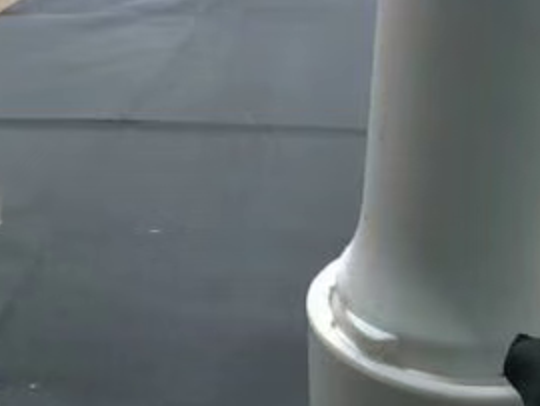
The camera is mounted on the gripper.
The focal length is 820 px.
1. What's the camera depth reading for the spot at pixel <11, 295>?
246 mm
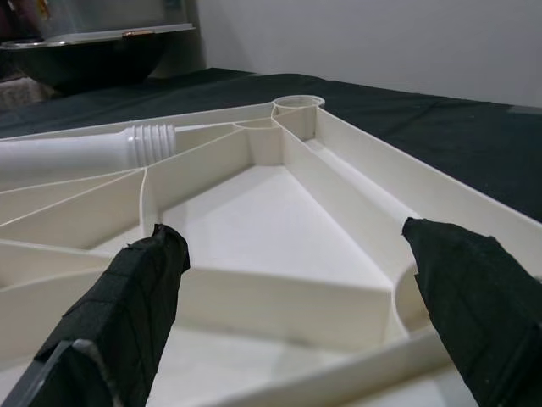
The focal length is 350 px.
2. What's the camera depth reading for the spot at pixel <135, 342>?
68 mm
